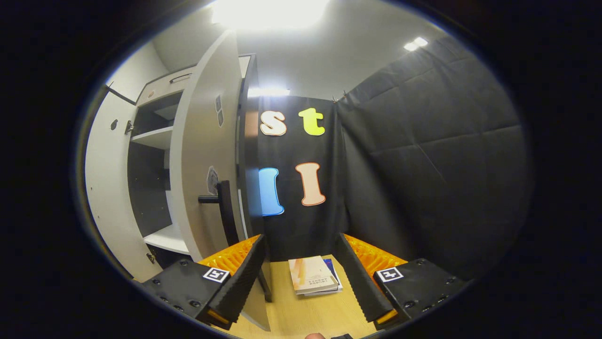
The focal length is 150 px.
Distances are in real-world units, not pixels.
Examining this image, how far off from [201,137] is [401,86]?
89.2 centimetres

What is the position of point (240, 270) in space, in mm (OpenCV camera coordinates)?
(-42, 76, 75)

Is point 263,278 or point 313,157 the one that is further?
point 313,157

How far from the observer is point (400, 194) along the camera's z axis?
0.64 meters

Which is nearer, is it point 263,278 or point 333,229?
point 263,278

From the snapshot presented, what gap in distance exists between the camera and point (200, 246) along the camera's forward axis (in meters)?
0.12

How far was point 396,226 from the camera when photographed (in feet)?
2.09

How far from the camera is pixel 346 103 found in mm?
1036

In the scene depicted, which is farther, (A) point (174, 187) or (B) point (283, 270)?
(B) point (283, 270)

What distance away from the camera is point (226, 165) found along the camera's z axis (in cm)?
27.1

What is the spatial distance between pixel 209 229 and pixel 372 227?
0.91 meters

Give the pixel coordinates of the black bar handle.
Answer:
(225,212)

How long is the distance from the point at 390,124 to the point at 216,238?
2.912ft

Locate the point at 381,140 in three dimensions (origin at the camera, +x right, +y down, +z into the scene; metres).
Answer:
(0.458, -0.213, 0.750)

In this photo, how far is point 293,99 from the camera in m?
1.08

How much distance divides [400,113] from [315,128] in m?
0.63

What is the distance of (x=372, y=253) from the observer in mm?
96

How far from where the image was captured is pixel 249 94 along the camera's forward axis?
0.37 meters
